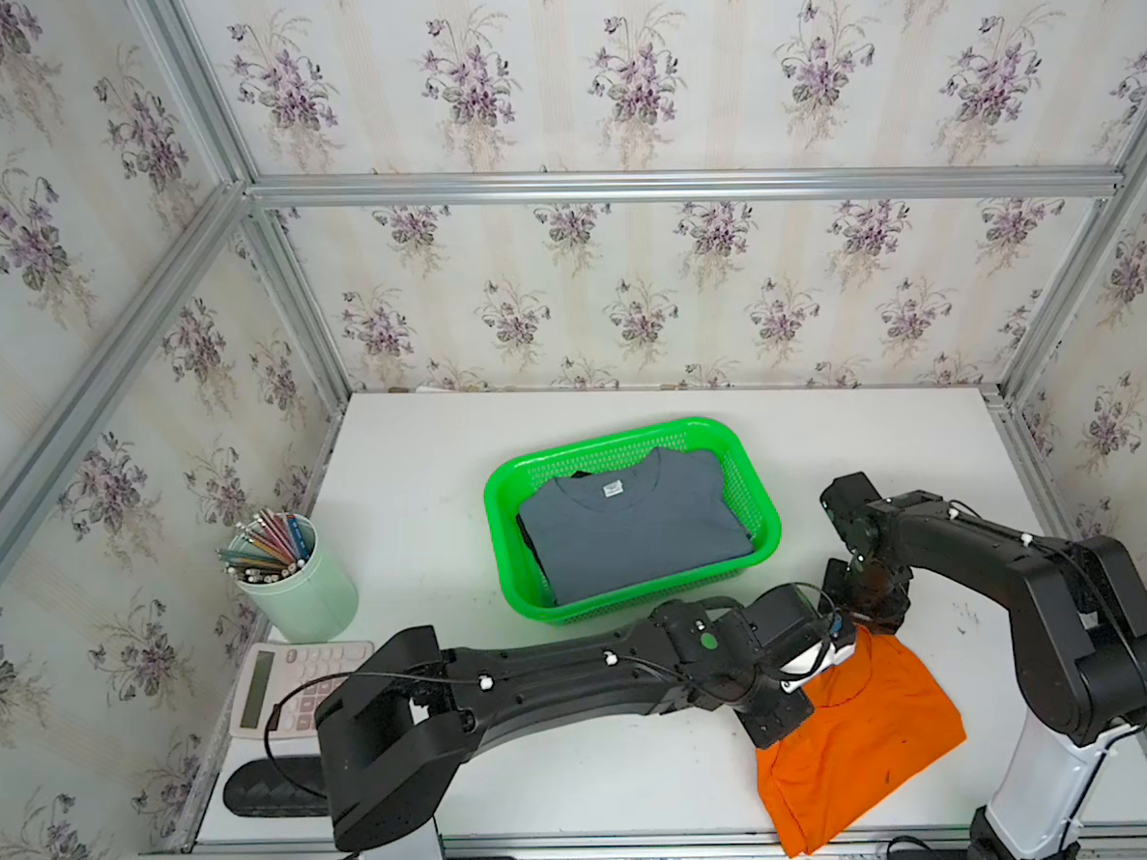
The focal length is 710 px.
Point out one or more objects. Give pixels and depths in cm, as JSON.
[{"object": "pale green pencil cup", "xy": [280, 560], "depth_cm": 89.2}, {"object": "coloured pencils bundle", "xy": [274, 546], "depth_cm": 88.3}]
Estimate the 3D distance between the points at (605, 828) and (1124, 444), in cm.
87.9
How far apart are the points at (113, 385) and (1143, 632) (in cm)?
93.4
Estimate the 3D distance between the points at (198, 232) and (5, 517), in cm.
42.4
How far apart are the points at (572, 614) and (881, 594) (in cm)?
37.1
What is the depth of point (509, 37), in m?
0.85
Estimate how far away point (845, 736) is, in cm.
83.6
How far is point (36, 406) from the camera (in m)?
0.67
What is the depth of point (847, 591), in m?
0.86
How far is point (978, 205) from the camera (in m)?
1.02
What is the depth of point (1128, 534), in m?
1.02
